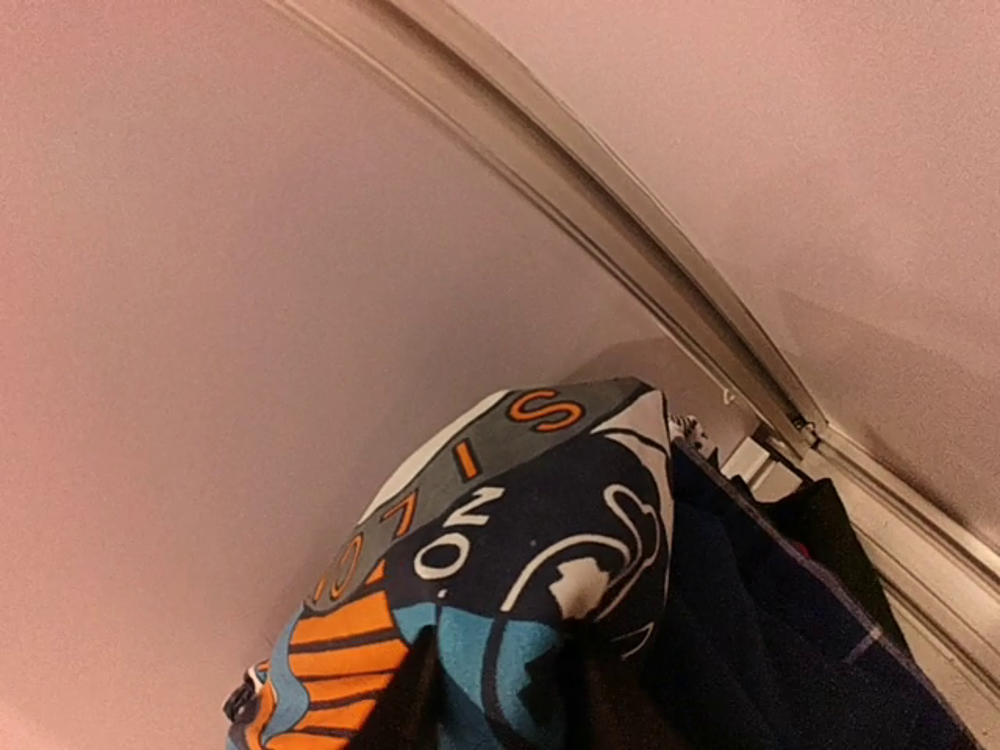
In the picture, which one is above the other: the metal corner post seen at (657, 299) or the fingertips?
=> the metal corner post seen at (657, 299)
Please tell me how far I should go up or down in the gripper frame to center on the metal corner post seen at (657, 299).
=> up: 23 mm
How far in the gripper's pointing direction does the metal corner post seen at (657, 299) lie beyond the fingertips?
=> 152 mm
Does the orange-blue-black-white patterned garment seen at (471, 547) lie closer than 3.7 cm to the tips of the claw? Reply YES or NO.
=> YES
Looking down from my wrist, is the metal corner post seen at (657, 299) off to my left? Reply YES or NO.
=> NO
